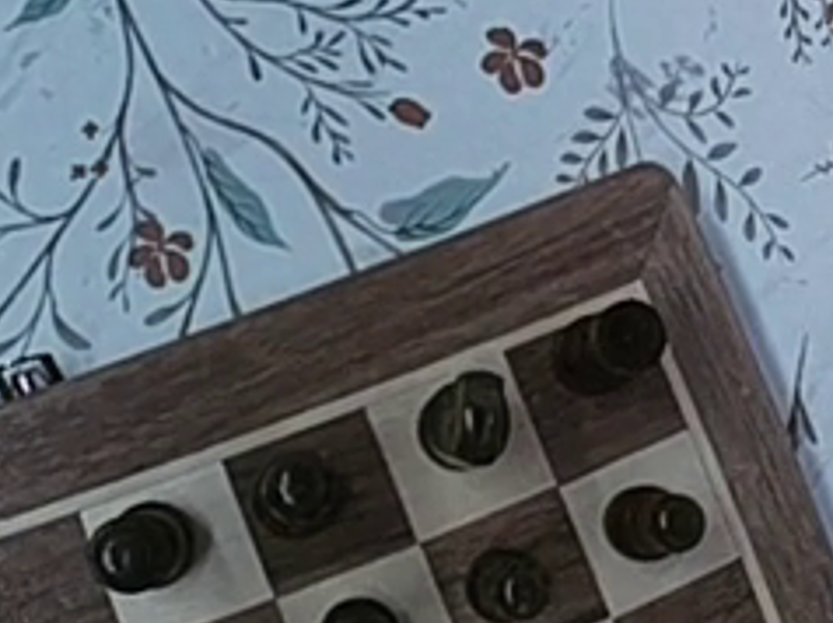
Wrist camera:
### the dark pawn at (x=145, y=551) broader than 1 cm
Yes.

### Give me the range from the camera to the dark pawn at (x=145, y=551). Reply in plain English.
I'd say 21.7 cm.

